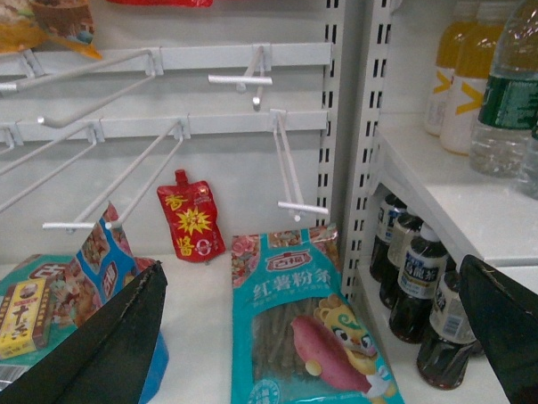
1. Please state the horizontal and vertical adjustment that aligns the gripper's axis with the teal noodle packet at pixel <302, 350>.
Right by 0.023 metres, then down by 0.318 metres.
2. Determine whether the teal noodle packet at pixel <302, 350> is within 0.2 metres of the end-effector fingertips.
No.
